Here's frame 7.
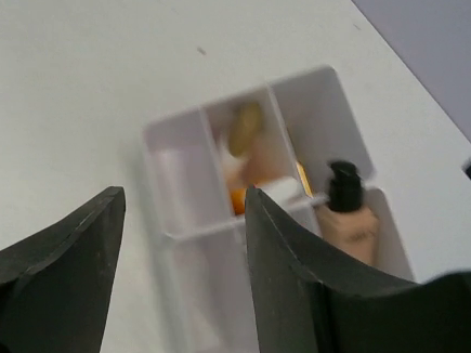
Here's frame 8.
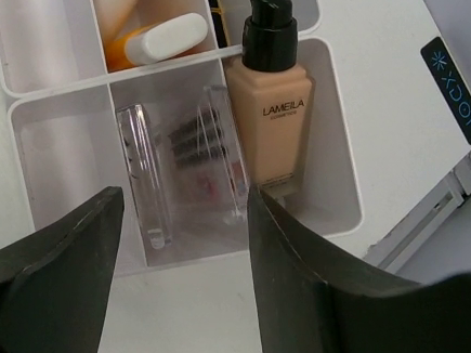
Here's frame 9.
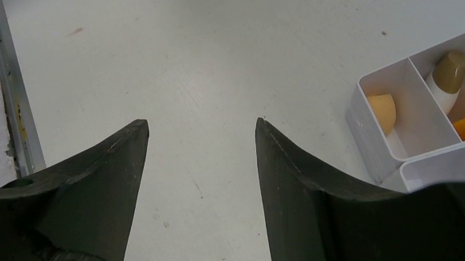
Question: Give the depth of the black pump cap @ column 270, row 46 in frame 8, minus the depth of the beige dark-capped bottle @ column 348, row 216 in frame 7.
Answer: -10.0 centimeters

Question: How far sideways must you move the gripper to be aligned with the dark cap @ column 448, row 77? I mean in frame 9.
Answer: 22.0 centimeters right

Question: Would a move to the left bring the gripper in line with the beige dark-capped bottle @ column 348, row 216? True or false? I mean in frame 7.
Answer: False

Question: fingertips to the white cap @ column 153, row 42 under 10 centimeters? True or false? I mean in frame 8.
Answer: True

